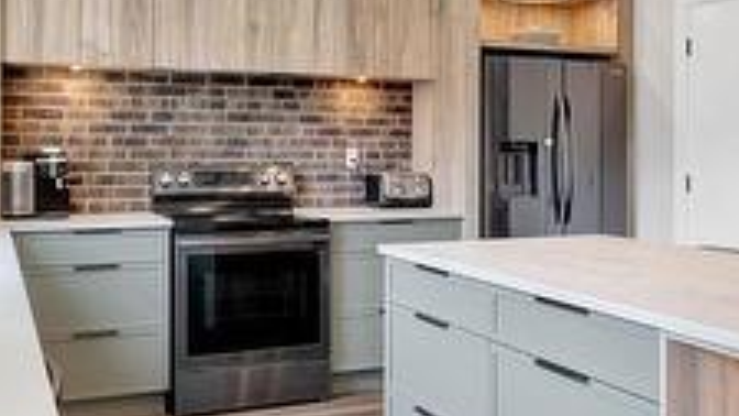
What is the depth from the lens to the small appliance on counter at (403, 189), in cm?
480.1
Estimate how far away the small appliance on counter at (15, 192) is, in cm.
407.4
